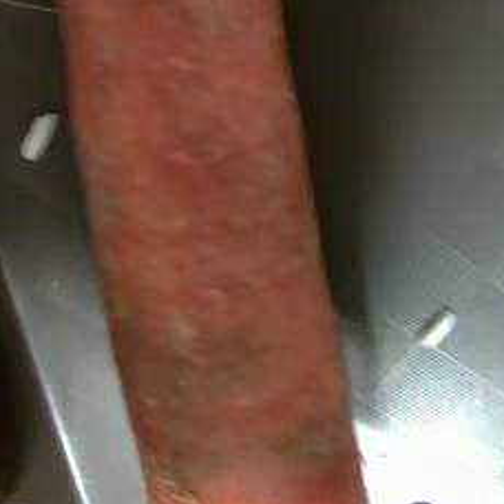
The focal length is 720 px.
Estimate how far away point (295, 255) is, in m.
0.075
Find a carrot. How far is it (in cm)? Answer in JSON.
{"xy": [189, 122], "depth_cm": 6.7}
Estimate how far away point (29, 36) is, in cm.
8.4
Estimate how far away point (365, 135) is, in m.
0.089
